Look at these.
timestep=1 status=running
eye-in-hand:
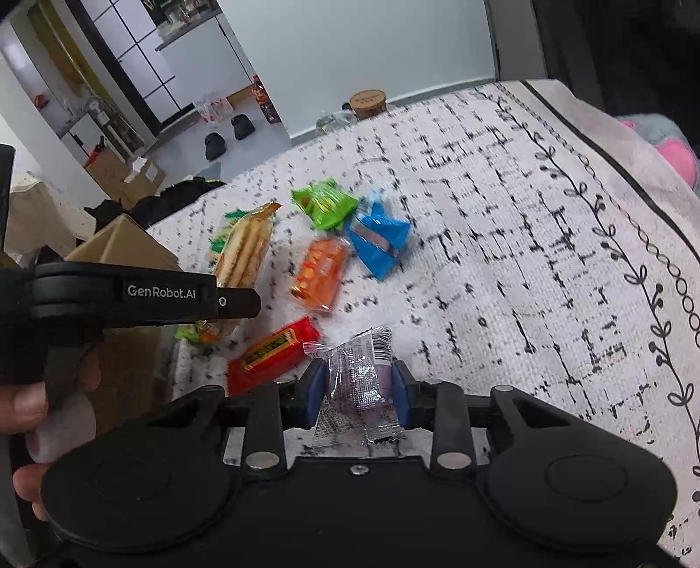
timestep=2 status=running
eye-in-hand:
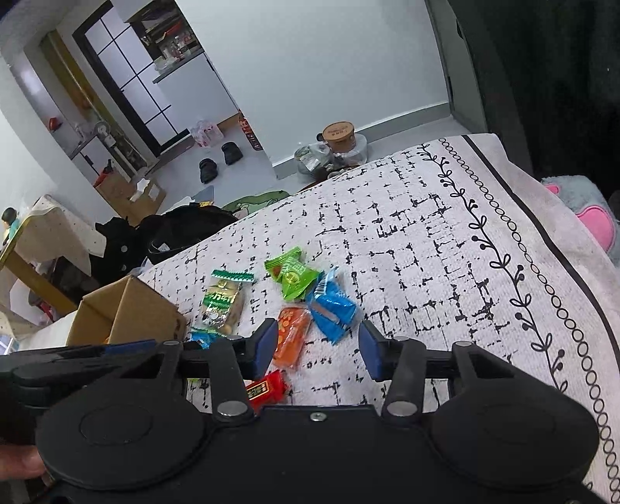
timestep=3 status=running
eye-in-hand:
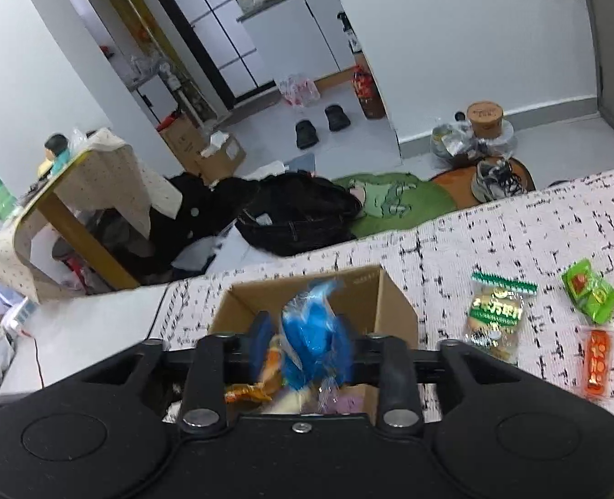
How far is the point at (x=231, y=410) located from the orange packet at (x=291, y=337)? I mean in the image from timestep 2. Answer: 0.188 m
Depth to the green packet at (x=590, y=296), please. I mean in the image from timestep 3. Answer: 0.203 m
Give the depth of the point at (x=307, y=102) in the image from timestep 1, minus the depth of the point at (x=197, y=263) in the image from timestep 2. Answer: 0.751 m
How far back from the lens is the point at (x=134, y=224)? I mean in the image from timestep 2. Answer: 1.629 m
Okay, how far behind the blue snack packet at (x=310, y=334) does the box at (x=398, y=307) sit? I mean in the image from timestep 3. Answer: 0.114 m
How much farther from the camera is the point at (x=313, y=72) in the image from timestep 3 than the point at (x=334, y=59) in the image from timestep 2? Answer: 1.231 m
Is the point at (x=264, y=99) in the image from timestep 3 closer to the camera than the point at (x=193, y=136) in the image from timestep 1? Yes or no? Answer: No
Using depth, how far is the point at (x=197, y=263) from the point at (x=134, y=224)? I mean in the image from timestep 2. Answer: 1.637 m
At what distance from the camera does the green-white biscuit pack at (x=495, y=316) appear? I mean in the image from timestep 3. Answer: 0.248 m
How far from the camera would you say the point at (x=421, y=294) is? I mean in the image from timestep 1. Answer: 0.200 m
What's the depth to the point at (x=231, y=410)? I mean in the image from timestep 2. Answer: 0.055 m
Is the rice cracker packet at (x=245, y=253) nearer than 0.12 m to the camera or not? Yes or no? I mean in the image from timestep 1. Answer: No
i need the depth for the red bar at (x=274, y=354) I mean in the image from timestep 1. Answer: 0.196 m
